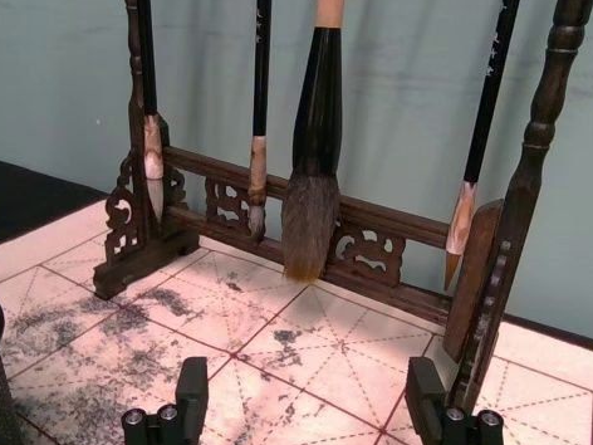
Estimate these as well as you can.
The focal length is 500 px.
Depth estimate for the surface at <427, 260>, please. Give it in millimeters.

371 mm

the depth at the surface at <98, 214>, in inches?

18.4 in

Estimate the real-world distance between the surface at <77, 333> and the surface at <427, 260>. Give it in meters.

0.250 m

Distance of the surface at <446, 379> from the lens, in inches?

12.0 in

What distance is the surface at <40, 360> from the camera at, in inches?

11.7 in

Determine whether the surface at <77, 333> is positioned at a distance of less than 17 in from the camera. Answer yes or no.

yes

